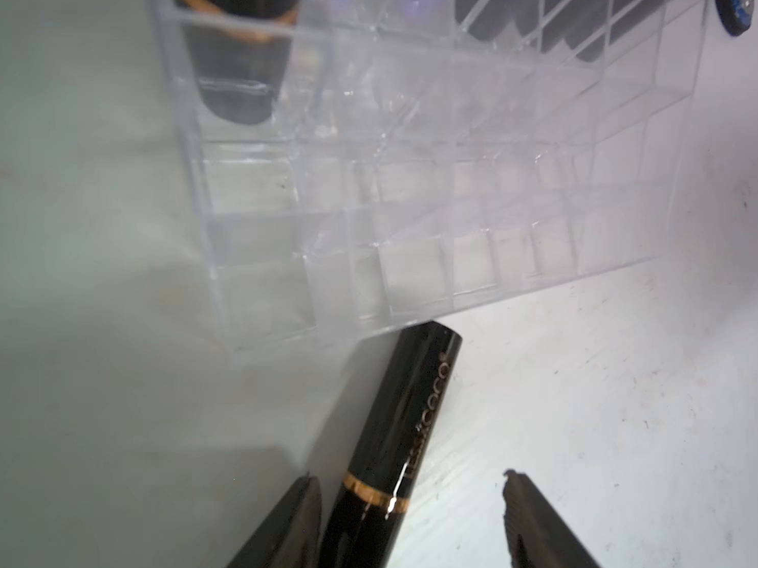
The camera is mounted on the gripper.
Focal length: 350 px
### When the organizer @ [461, 260] is moved to the eighth lipstick @ [397, 445], is the motion up or down in the image?
Down.

### Answer right or left: which side of the gripper is the organizer @ [461, 260] on in the image?
Right.

